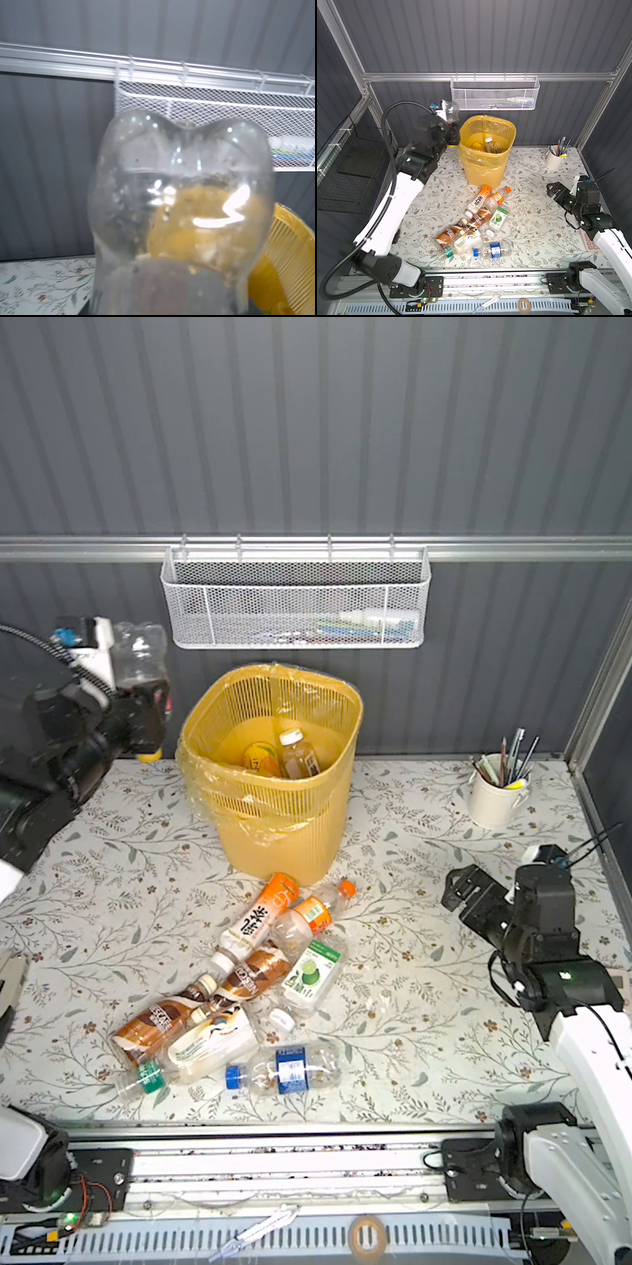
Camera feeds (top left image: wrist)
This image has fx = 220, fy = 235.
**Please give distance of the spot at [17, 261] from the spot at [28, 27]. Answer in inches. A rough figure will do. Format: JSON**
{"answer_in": 21}

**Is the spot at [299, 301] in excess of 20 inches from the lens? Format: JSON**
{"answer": false}

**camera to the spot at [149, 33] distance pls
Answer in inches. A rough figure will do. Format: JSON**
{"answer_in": 14}

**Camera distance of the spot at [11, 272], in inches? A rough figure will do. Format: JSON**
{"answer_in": 21}

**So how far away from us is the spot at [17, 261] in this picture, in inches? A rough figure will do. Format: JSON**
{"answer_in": 23}

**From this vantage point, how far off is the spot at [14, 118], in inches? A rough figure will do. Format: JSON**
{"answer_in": 16}

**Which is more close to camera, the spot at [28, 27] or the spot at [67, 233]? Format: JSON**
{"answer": "spot at [28, 27]"}

